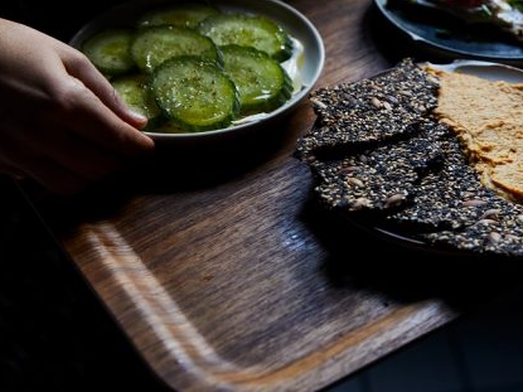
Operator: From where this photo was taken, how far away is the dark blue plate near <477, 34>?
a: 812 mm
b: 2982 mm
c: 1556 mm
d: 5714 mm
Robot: a: 812 mm
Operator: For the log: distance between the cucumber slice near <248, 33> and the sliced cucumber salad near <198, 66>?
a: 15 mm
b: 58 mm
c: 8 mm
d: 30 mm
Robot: b: 58 mm
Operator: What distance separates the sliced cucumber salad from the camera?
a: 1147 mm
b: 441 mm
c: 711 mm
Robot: c: 711 mm
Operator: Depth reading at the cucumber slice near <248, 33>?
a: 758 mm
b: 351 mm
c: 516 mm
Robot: a: 758 mm
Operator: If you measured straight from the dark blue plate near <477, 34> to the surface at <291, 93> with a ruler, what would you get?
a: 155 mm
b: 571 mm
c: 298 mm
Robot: a: 155 mm
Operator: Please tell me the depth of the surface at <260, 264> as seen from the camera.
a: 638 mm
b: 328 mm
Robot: a: 638 mm
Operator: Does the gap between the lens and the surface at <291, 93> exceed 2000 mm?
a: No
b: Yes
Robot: a: No
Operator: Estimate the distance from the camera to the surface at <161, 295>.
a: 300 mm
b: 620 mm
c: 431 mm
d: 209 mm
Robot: b: 620 mm
